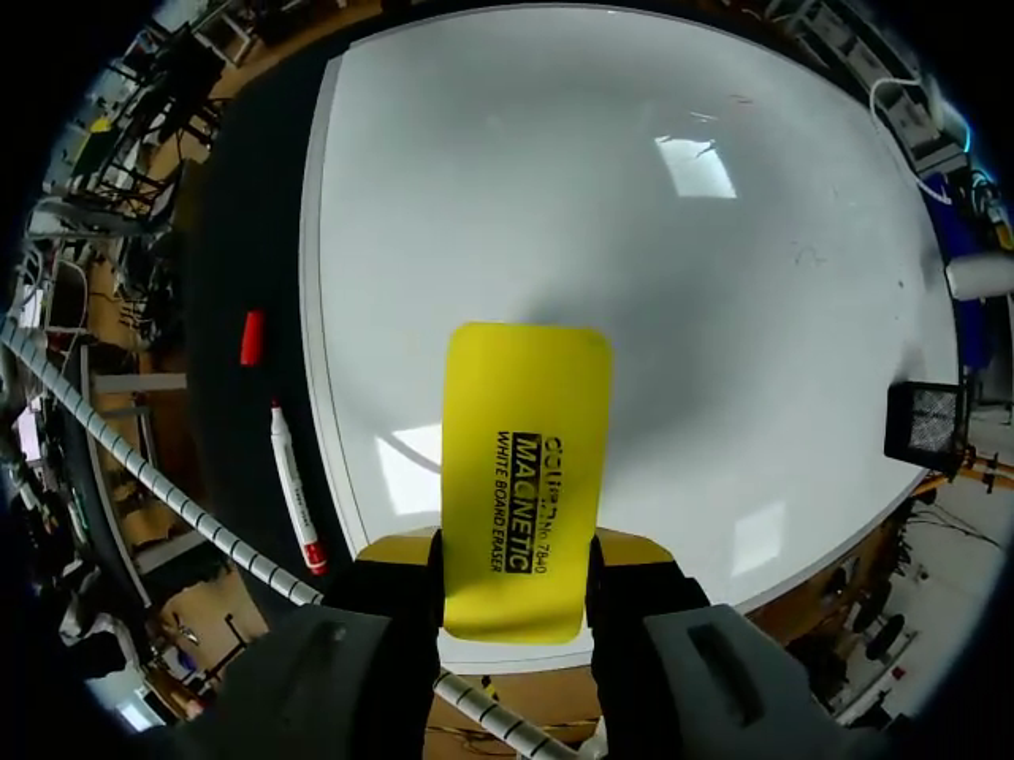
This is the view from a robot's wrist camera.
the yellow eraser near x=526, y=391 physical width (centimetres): 4.3
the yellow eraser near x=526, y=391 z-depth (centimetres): 8.8
